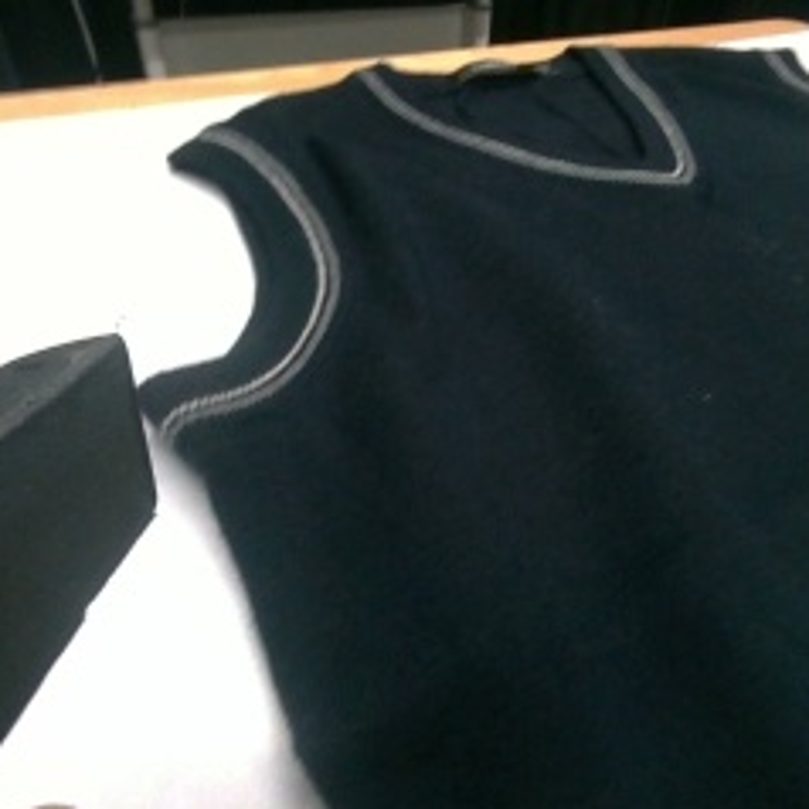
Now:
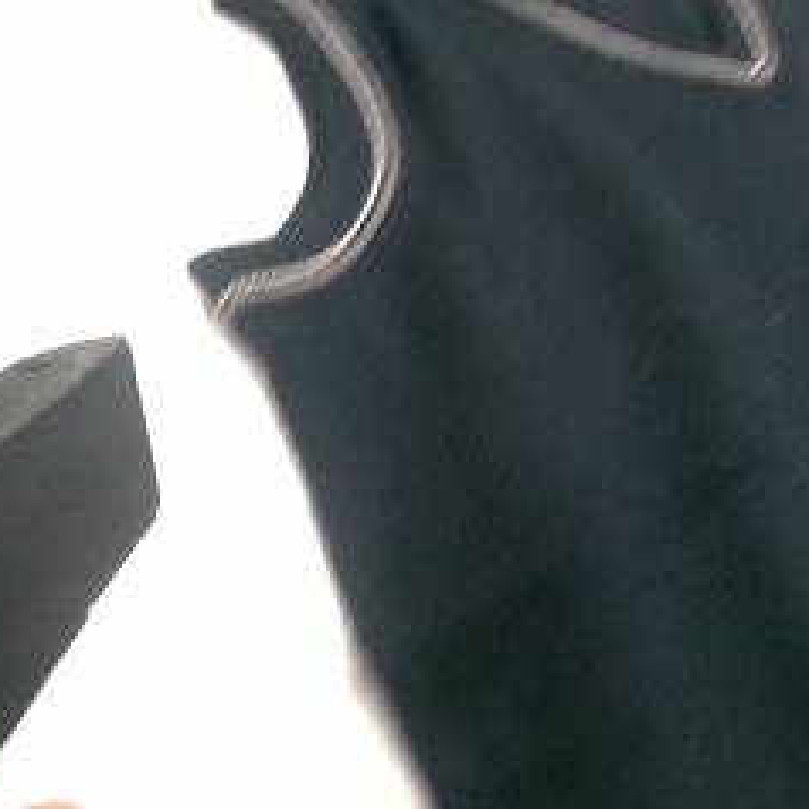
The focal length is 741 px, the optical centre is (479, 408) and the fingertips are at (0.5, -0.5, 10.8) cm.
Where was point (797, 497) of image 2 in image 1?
[736, 565]
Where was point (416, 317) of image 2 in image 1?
[354, 422]
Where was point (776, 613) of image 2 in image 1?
[719, 685]
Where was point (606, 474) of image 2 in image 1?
[543, 557]
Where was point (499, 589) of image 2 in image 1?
[436, 681]
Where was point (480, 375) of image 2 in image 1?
[417, 471]
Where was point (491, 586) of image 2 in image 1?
[428, 678]
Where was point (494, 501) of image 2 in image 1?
[432, 592]
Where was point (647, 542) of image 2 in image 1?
[587, 621]
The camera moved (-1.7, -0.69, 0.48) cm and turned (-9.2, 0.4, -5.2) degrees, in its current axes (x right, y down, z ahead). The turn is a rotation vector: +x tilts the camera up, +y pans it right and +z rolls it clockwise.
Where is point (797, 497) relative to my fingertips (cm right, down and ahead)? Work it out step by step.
In image 1: (736, 565)
Lens distortion: small
With the camera's turn undone = (736, 565) rotated by (9.2, -0.4, 5.2) degrees = (715, 465)
Disparity in x = 715 - 797 = -82 px
Pixels from centre = 715 - 479 = 236 px
Depth = (focal length * move right - pixels from centre * move ahead) / disparity = (741 * (-1.7) - 236 * 0.48) / (-82) = (-1259.7 - 113.28) / (-82) = -1372.98 / (-82) = 16.7 cm
Right of the camera = (x - centre x) * depth / focal length = (797 - 479) * 16.7 / 741 = 7.2 cm
Down from the camera = (y - centre y) * depth / focal length = (497 - 408) * 16.7 / 741 = 2.0 cm
From the fingertips = (right, down, depth) - fingertips = (7.2, 2.0, 16.7) - (0.5, -0.5, 10.8) = (6.7, 2.5, 5.9) cm
Between the fingers? no
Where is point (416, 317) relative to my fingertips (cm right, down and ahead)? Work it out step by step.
In image 1: (354, 422)
Lens distortion: small
With the camera's turn undone = (354, 422) rotated by (9.2, -0.4, 5.2) degrees = (352, 291)
Disparity in x = 352 - 416 = -64 px
Pixels from centre = 352 - 479 = -127 px
Depth = (focal length * move right - pixels from centre * move ahead) / disparity = (741 * (-1.7) - (-127) * 0.48) / (-64) = (-1259.7 - (-60.96)) / (-64) = -1198.74 / (-64) = 18.7 cm
Right of the camera = (x - centre x) * depth / focal length = (416 - 479) * 18.7 / 741 = -1.6 cm
Down from the camera = (y - centre y) * depth / focal length = (317 - 408) * 18.7 / 741 = -2.3 cm
From the fingertips = (right, down, depth) - fingertips = (-1.6, -2.3, 18.7) - (0.5, -0.5, 10.8) = (-2.1, -1.8, 7.9) cm
Between the fingers? no
